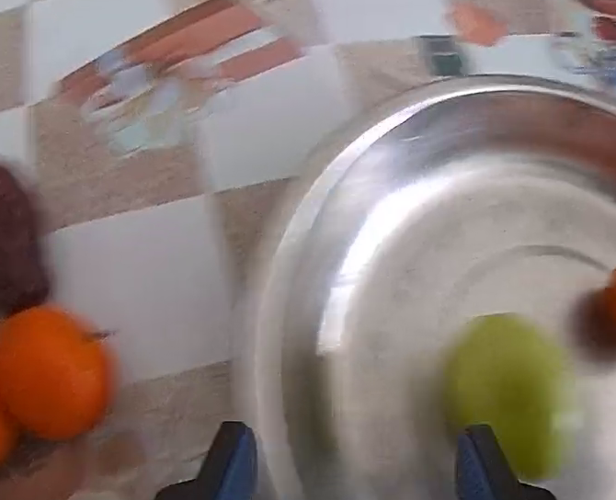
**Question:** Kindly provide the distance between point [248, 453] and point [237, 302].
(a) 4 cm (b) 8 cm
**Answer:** b

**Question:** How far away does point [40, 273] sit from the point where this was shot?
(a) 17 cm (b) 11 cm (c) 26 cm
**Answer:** a

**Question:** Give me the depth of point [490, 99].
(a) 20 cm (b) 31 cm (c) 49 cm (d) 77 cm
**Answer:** a

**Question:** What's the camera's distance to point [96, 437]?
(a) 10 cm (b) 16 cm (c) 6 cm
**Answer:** b

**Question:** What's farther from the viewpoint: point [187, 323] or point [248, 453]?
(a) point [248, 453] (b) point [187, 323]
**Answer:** b

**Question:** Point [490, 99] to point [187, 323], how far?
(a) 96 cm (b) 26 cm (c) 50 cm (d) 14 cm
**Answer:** d

